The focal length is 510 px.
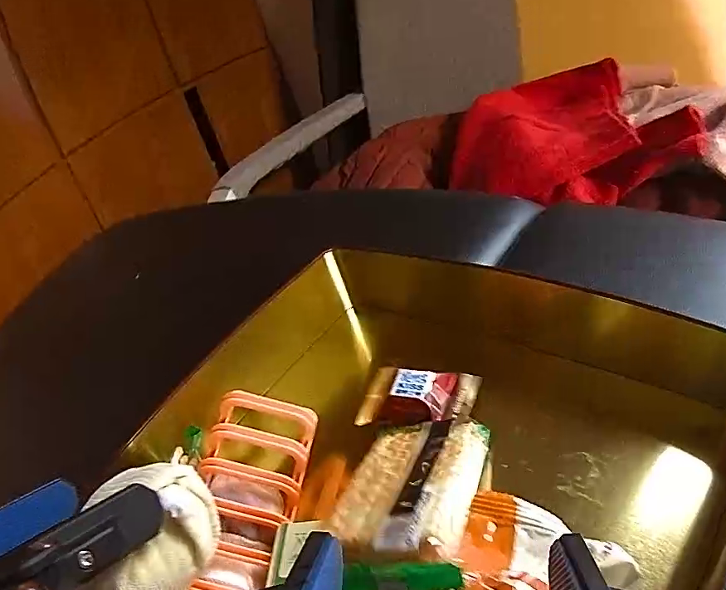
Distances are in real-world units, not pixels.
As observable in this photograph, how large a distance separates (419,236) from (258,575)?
32.8 cm

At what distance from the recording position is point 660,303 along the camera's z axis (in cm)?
29.6

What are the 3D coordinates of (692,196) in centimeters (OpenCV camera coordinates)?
(34.9, -12.8, 47.2)

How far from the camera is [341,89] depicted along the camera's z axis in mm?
1208

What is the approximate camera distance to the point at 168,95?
124.0 cm

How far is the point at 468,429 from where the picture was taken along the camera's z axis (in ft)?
0.681

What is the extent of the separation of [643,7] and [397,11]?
1.633 feet

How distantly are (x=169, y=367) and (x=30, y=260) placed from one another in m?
0.843

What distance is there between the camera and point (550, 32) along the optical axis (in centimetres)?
80.7

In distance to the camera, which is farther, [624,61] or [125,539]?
[624,61]

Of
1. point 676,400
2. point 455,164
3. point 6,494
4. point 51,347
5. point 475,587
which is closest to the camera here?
point 475,587

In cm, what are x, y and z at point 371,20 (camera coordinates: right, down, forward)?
(-0.6, -62.0, 102.7)

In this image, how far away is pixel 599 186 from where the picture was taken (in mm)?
554

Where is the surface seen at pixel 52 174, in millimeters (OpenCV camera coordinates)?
(-723, -317, 1015)

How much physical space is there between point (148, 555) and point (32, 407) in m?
0.442

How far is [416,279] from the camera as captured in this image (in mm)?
314

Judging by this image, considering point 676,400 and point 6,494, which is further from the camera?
point 6,494

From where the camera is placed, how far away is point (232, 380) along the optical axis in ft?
0.992

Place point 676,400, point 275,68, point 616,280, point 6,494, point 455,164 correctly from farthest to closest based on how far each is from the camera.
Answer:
point 275,68
point 455,164
point 6,494
point 616,280
point 676,400

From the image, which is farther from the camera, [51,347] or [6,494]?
[51,347]

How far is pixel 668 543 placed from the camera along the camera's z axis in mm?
170

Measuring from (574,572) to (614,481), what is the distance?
0.455ft

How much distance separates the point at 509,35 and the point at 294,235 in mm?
632
